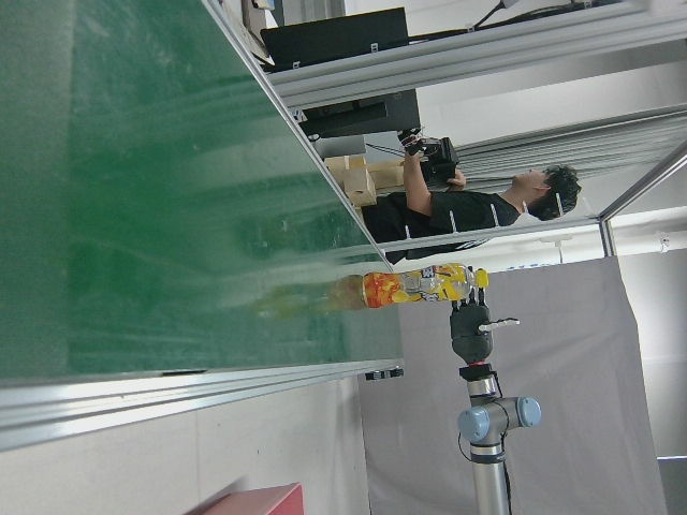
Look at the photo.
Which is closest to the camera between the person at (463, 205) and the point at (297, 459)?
point at (297, 459)
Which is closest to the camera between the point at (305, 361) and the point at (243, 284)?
point at (243, 284)
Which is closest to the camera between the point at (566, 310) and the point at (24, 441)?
point at (24, 441)
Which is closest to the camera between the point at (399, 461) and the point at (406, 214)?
point at (399, 461)
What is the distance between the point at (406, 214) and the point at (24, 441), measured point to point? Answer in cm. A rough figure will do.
194
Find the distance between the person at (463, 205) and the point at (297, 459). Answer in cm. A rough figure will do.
125
